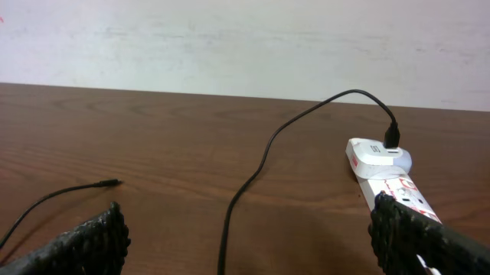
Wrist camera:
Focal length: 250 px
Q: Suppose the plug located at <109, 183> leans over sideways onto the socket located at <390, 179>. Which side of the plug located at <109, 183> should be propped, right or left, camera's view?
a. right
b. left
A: a. right
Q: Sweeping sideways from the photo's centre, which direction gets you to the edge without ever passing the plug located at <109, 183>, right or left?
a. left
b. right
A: b. right
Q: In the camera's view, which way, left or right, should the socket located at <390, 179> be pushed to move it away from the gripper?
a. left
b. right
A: b. right
